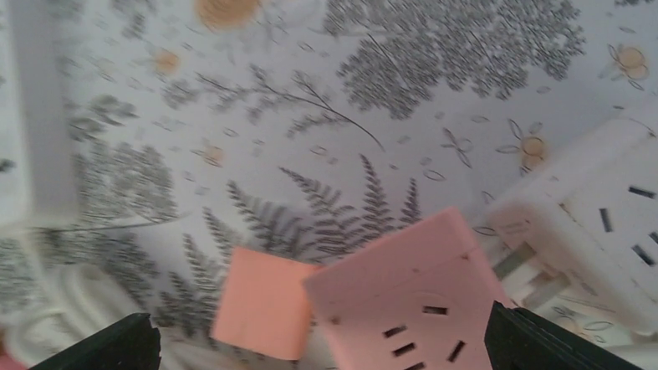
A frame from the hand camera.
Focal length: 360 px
Query: If the rule is 'grab the white power strip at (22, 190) unless it is farther from the camera than the pink adapter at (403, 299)', should the white power strip be grabbed?
Result: no
Query: Which side of the pink adapter would I tap, right or left as seen in the image, to move it farther from the white power strip?
Result: left
Query: Would you disagree or agree that, from the camera's view, the white power strip is not on the gripper's right?
Result: agree
Query: With one ping from a sonar on the camera, would it pick up the echo off the pink adapter after the one off the white power strip?
Result: no
Query: Once the picture is rotated 180 degrees, which would have the smaller top-origin y pixel value, the pink adapter or the white power strip?
Result: the pink adapter
